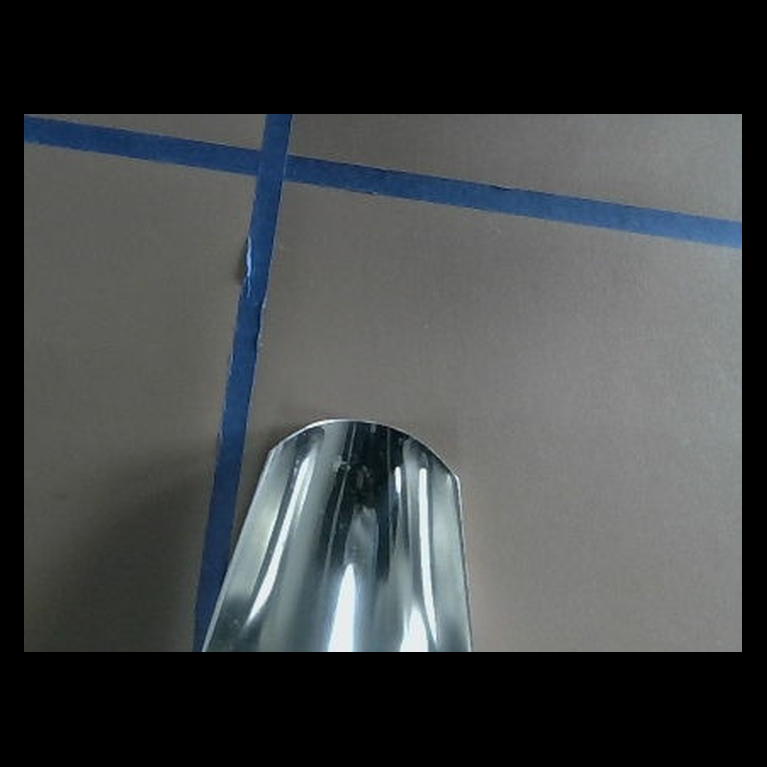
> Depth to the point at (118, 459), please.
298 mm
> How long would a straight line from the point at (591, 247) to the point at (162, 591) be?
214 mm
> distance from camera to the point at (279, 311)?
300 mm
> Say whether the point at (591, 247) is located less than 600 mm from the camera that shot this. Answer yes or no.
yes
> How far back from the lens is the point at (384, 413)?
305 mm
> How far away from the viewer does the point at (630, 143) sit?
307 mm
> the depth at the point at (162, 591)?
303 mm
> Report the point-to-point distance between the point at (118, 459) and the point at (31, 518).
41 mm
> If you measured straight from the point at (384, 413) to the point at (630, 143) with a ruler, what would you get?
141 mm
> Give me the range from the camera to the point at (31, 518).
297 mm
